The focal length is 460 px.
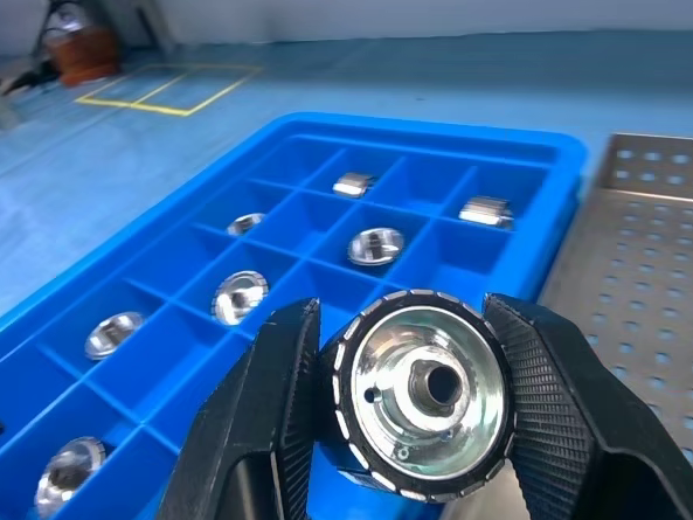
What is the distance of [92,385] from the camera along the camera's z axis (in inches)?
8.91

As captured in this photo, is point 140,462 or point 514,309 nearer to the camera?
point 514,309

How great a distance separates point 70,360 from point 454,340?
25.4 centimetres

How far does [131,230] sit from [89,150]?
1.279 ft

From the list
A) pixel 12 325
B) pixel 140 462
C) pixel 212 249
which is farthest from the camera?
pixel 212 249

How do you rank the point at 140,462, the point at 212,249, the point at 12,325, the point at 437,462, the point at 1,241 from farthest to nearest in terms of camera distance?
the point at 1,241 → the point at 212,249 → the point at 12,325 → the point at 140,462 → the point at 437,462

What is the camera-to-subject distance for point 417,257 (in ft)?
0.849

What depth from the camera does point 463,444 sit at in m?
0.080

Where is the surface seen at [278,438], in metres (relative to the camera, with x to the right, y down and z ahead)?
(-0.009, 0.024, 0.062)

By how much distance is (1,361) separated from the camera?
23.9cm

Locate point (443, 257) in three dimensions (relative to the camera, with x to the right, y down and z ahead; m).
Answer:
(0.058, -0.001, 0.278)

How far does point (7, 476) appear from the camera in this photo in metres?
0.205

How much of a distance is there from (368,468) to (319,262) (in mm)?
190

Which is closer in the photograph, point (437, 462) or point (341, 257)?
point (437, 462)

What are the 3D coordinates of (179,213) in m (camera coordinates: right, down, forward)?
(-0.112, -0.031, 0.311)

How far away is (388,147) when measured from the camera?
336 millimetres

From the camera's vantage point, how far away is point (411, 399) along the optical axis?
0.263ft

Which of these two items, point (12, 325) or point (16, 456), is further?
point (12, 325)

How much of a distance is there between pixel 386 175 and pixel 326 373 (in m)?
0.249

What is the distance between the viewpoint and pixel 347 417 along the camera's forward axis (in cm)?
7.8

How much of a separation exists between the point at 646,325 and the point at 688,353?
0.022 meters

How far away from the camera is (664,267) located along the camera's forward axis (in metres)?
0.265
